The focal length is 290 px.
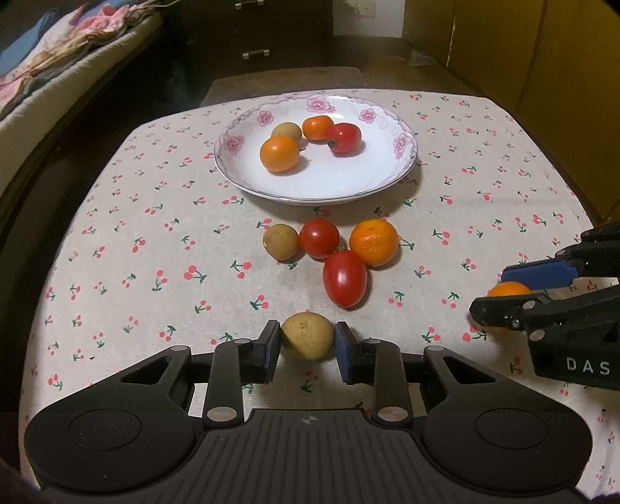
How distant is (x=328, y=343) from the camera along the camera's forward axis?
0.150m

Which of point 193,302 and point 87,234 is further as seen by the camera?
point 87,234

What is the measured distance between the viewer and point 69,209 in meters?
0.289

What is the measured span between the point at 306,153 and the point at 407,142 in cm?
10.1

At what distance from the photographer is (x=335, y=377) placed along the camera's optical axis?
0.168 meters

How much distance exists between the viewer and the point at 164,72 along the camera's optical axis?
66.7 cm

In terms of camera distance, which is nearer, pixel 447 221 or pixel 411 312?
pixel 411 312

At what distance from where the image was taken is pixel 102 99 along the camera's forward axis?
37.6 centimetres

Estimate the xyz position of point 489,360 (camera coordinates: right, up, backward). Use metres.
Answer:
(0.126, -0.069, -0.164)

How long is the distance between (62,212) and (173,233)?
215mm

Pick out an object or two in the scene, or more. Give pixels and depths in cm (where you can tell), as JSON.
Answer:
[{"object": "small brown round fruit", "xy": [307, 342], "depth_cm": 14.6}, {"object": "oblong tomato", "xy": [344, 278], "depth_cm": 18.0}, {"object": "round tomato", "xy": [319, 237], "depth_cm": 19.8}, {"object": "white flowered plate", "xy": [318, 193]}]

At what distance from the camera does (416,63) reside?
1098 mm

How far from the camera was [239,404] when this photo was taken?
0.218 ft

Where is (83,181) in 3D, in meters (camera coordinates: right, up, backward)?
(-0.339, 0.121, -0.325)

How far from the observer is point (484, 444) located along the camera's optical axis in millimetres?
44

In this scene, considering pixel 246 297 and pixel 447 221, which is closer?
pixel 246 297

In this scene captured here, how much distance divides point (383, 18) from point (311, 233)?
1.506 meters

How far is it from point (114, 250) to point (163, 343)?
0.113 m
